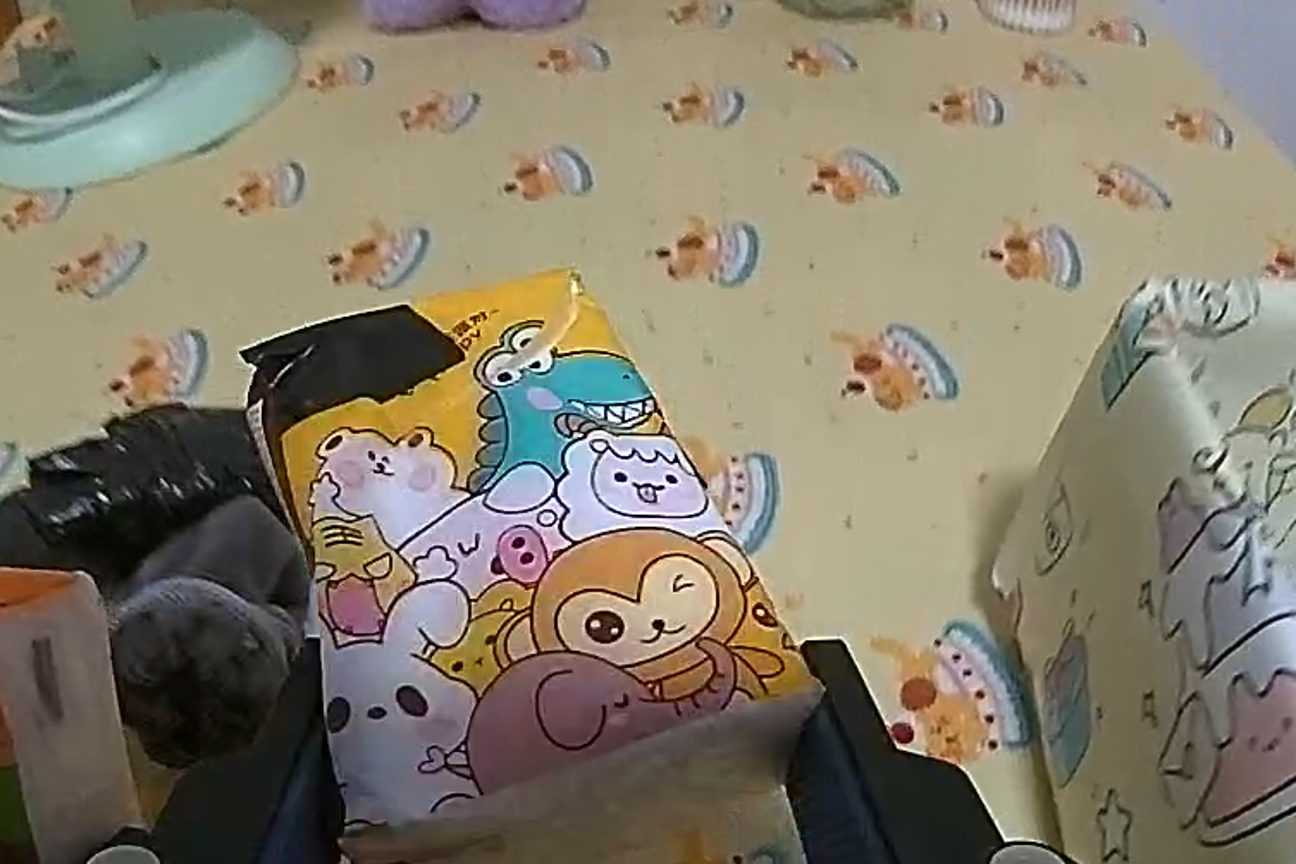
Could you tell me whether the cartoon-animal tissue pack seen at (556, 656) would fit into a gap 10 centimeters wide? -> Yes.
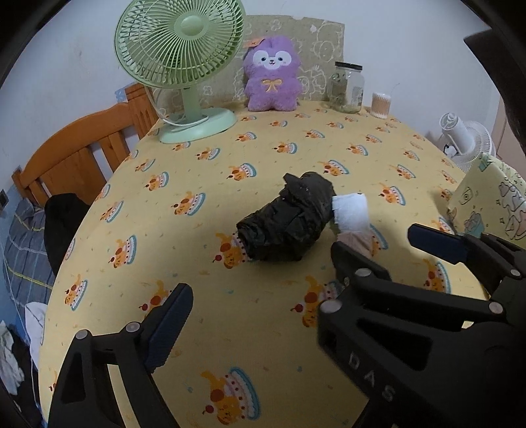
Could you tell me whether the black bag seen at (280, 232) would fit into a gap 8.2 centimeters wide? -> Yes.
